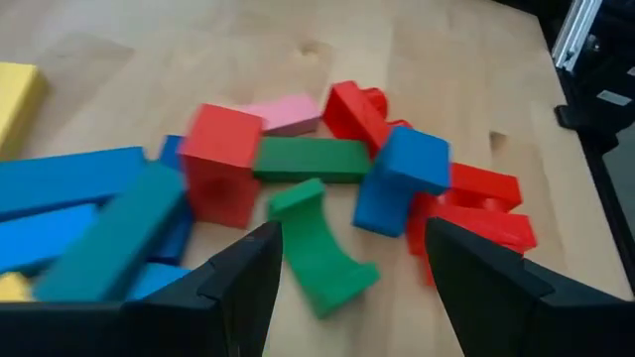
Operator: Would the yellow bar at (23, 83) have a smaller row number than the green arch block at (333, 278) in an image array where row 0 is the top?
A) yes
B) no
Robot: A
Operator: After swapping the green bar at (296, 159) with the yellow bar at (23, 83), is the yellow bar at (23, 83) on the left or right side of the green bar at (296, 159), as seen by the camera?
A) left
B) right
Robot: B
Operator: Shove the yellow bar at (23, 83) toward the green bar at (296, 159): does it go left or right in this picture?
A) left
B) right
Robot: B
